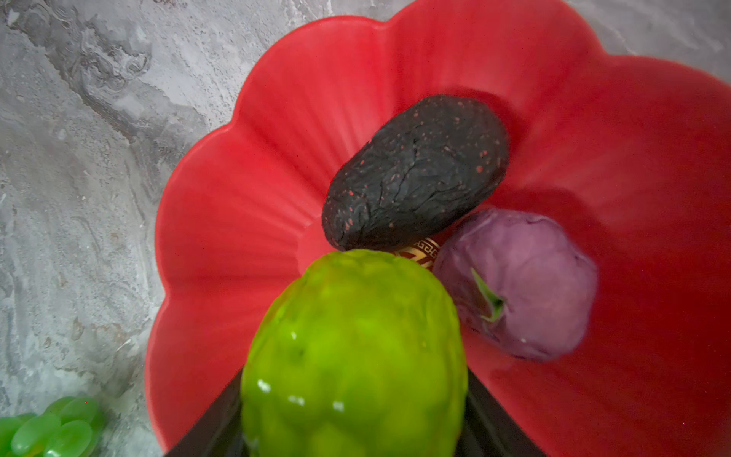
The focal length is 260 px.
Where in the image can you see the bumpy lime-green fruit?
[356, 348]

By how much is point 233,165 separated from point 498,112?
14.0cm

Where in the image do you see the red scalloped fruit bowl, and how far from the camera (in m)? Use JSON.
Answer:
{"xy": [276, 138], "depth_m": 0.140}

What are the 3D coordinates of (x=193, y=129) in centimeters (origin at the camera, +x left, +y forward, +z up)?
(12.6, 20.4, 7.2)

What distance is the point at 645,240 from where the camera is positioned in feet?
0.34

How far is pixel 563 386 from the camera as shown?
0.384 ft

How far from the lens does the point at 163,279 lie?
0.424 feet

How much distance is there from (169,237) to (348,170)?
0.321 ft

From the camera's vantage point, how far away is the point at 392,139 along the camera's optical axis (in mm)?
108

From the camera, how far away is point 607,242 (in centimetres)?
11.3

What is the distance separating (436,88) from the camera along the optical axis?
135mm

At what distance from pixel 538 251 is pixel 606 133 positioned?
0.06 meters

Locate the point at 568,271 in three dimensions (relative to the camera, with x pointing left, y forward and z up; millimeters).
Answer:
(-75, 88, -15)

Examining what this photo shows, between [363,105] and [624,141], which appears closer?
[624,141]

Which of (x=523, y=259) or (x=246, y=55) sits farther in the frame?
(x=246, y=55)

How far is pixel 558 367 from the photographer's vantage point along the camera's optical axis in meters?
0.12

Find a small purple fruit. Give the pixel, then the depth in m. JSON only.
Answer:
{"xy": [521, 280], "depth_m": 0.090}

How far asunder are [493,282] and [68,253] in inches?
12.72

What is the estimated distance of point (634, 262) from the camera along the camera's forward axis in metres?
0.11

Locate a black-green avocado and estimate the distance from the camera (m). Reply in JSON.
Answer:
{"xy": [415, 170], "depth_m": 0.104}

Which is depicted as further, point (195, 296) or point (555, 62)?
point (195, 296)
